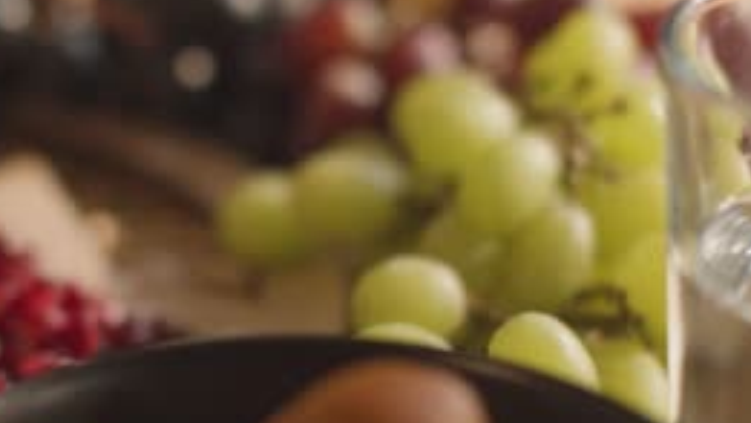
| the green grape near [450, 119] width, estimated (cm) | 2.3 |
